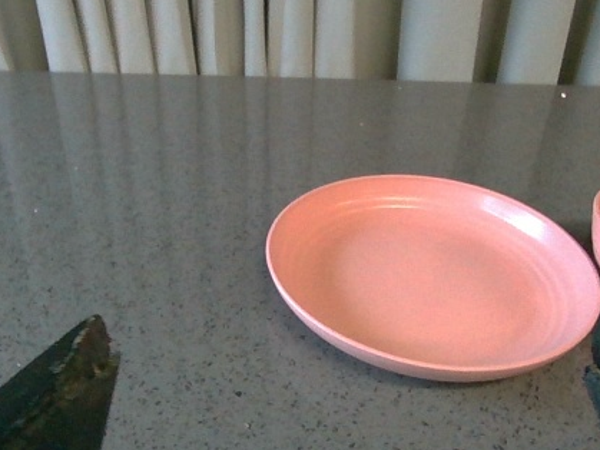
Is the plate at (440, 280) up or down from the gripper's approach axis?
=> down
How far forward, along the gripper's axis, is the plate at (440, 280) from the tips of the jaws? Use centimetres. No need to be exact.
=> 21
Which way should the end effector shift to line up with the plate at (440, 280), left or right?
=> right
